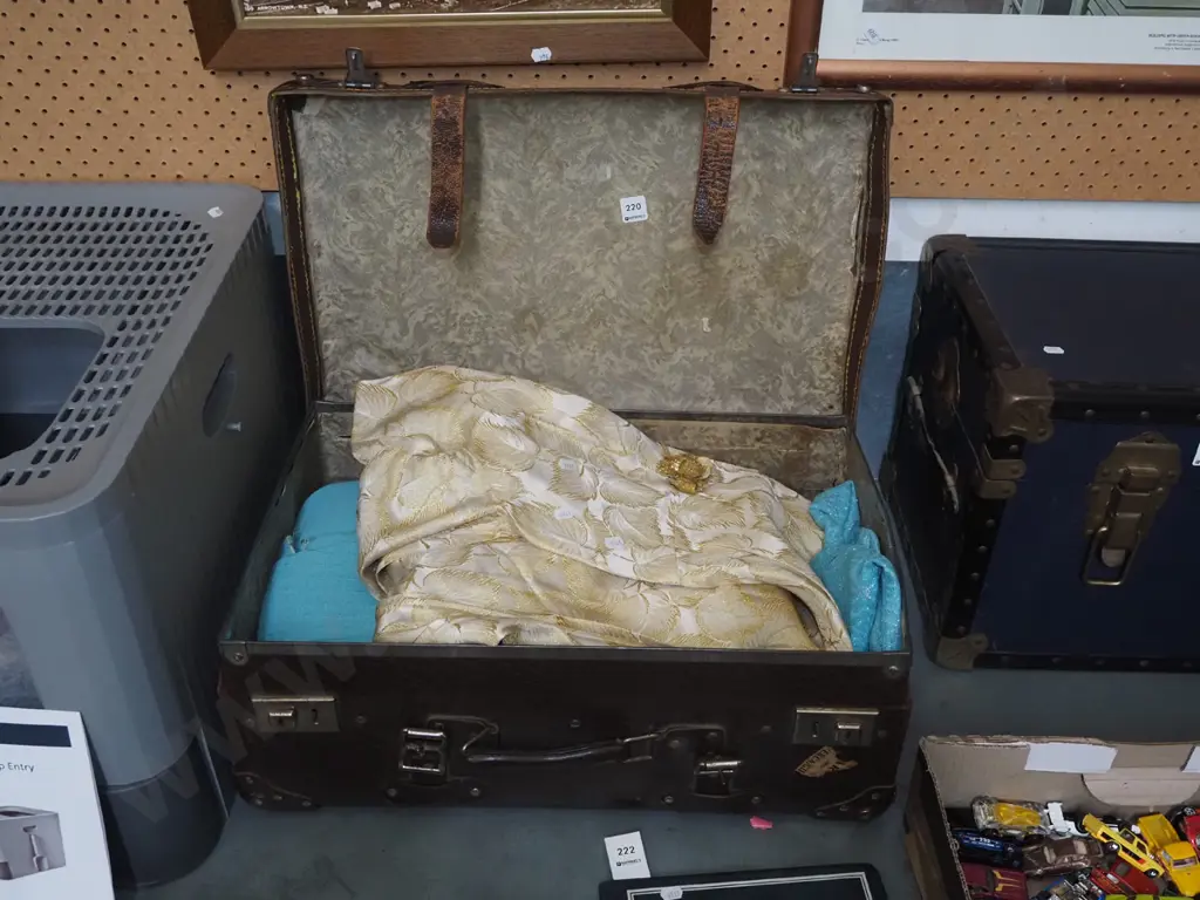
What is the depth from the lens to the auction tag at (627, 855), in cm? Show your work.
Edge pixels: (622, 833), (631, 879)
Real size parallel to the image plane ~ 4.2 cm
Size in pixels = sqrt((631 - 622)**2 + (879 - 833)**2) = 47 px
Focal length ~ 1180 px
Depth = focal length * real size / size in pixels = 1180 * 4.2 / 47 = 105.4 cm
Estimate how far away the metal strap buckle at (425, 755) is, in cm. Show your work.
Edge pixels: (422, 728), (422, 776)
Real size parallel to the image plane ~ 4.1 cm
Size in pixels = 776 - 728 = 48 px
Depth = focal length * real size / size in pixels = 1180 * 4.1 / 48 = 100.8 cm
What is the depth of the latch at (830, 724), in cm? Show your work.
Edge pixels: (794, 726), (875, 728)
Real size parallel to the image plane ~ 6.9 cm
Size in pixels = sqrt((875 - 794)**2 + (728 - 726)**2) = 81 px
Depth = focal length * real size / size in pixels = 1180 * 6.9 / 81 = 100.5 cm
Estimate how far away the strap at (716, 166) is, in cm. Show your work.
Edge pixels: (723, 88), (707, 245)
Real size parallel to the image plane ~ 14.8 cm
Size in pixels = sqrt((723 - 707)**2 + (245 - 88)**2) = 158 px
Depth = focal length * real size / size in pixels = 1180 * 14.8 / 158 = 110.5 cm
